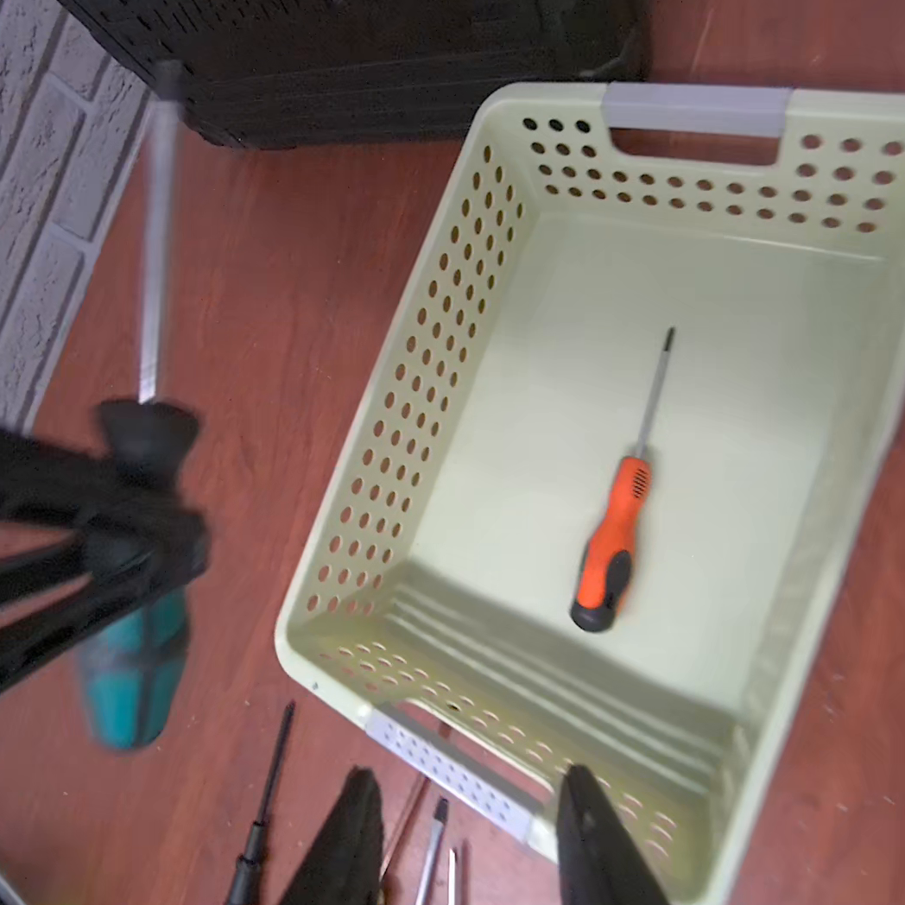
Operator: From the wrist camera, does the teal screwdriver near (136, 673) show up left or right of the gripper?
[A] right
[B] left
Robot: B
Operator: What's the depth of the teal screwdriver near (136, 673) in this frame?
[A] 9.4 centimeters
[B] 16.4 centimeters
[C] 5.4 centimeters
Robot: B
